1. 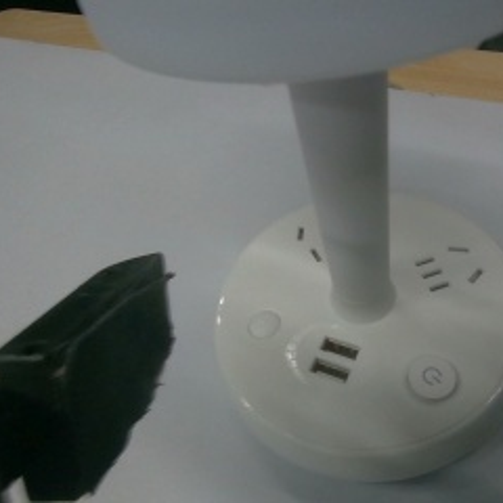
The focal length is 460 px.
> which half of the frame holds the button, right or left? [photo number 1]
right
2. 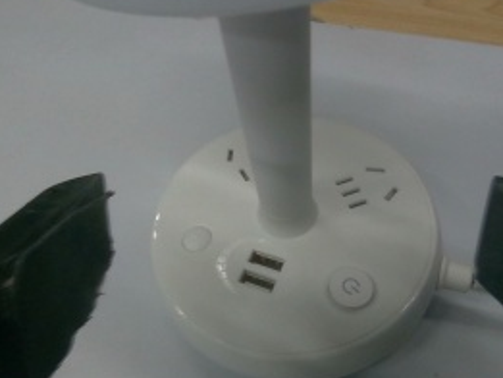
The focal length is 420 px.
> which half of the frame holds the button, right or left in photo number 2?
right
